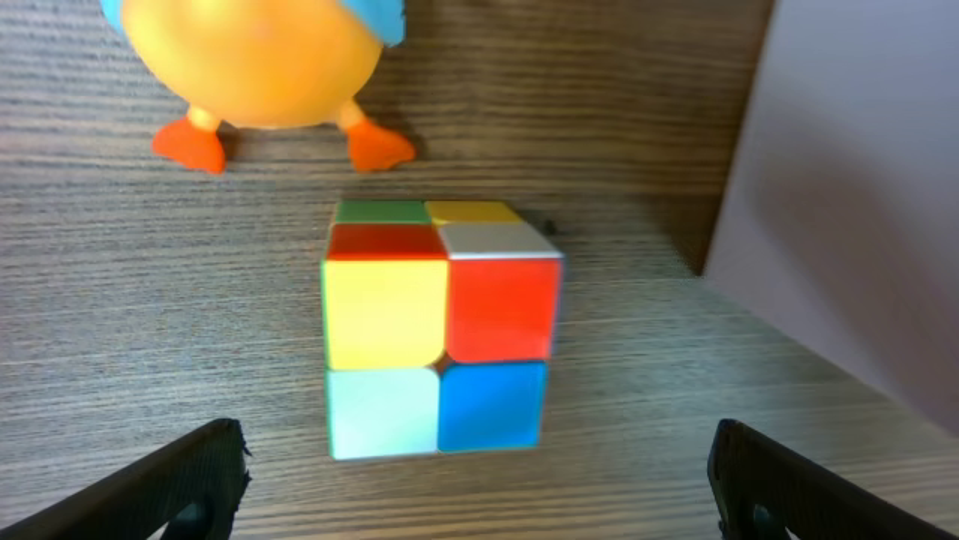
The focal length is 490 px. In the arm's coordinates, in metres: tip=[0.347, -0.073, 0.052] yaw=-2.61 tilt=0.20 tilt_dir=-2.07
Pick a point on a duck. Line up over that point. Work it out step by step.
Duck: at (267, 62)
Going straight down, the gripper lands at: (464, 393)
Offset right in the picture ~ -0.035 m
Offset up in the picture ~ 0.069 m
Picture right, in the arm's axes = (cos(yaw), sin(yaw)) = (cos(-2.61), sin(-2.61)) = (-0.862, -0.507)
Picture up, in the arm's axes = (-sin(yaw), cos(yaw)) = (0.507, -0.862)
Move = offset right * picture right + offset up * picture up = -0.035 * (-0.862, -0.507) + 0.069 * (0.507, -0.862) = (0.065, -0.042) m
New position = tip + move = (0.347, -0.073) + (0.065, -0.042) = (0.412, -0.115) m
Distance to move = sqrt(0.065**2 + (-0.042)**2) = 0.077 m
Already lined up (within 0.02 m)? 0.077 >= 0.02, so no
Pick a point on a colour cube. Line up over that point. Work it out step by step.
Colour cube: at (441, 278)
Going straight down, the gripper lands at: (464, 393)
Offset right in the picture ~ -0.005 m
Offset up in the picture ~ 0.029 m
Picture right, in the arm's axes = (cos(yaw), sin(yaw)) = (cos(-2.61), sin(-2.61)) = (-0.862, -0.507)
Picture up, in the arm's axes = (-sin(yaw), cos(yaw)) = (0.507, -0.862)
Move = offset right * picture right + offset up * picture up = -0.005 * (-0.862, -0.507) + 0.029 * (0.507, -0.862) = (0.019, -0.022) m
New position = tip + move = (0.347, -0.073) + (0.019, -0.022) = (0.366, -0.095) m
Distance to move = sqrt(0.019**2 + (-0.022)**2) = 0.029 m
Already lined up (within 0.02 m)? 0.029 >= 0.02, so no
